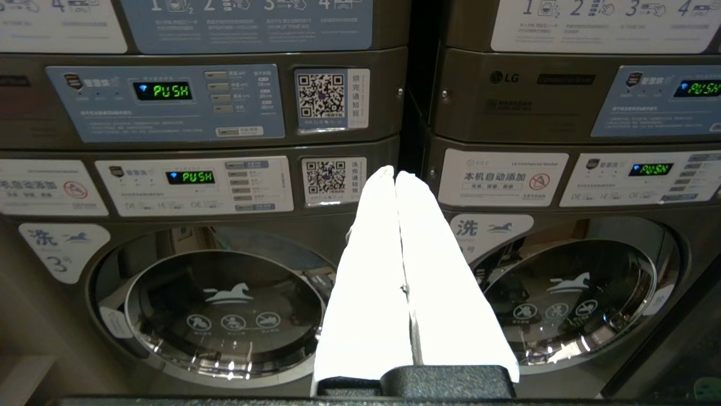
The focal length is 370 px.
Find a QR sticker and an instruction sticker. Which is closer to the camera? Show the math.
QR sticker: pixel (321, 86), depth ≈ 49.6 cm
Instruction sticker: pixel (504, 179), depth ≈ 59.9 cm
Compare the depths: 49.6 < 59.9
Answer: QR sticker
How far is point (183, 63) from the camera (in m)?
0.457
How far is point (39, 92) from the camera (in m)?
0.473
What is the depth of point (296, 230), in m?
0.649
